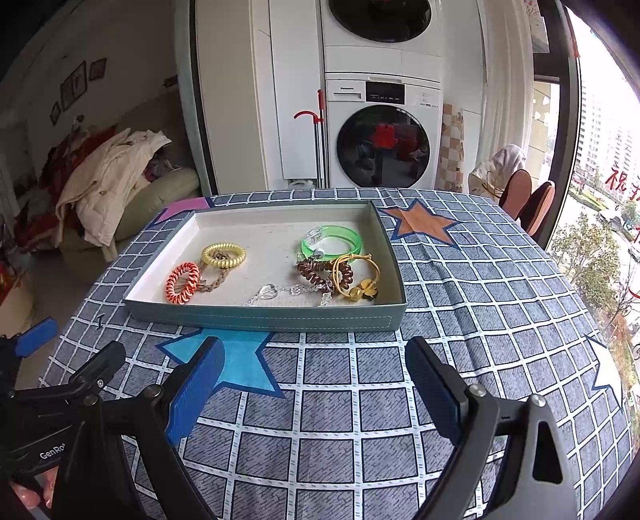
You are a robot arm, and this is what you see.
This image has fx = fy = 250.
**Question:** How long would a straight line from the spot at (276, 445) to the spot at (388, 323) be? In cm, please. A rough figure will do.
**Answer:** 13 centimeters

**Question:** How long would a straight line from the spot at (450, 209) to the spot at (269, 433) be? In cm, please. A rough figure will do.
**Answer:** 45 centimeters

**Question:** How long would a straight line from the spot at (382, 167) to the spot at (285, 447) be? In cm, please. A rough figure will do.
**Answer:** 129 centimeters

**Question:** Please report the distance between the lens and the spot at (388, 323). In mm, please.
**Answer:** 203 millimeters

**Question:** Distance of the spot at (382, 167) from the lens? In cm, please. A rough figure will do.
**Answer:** 117 centimeters

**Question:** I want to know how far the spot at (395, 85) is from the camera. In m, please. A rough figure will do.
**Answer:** 0.89 meters

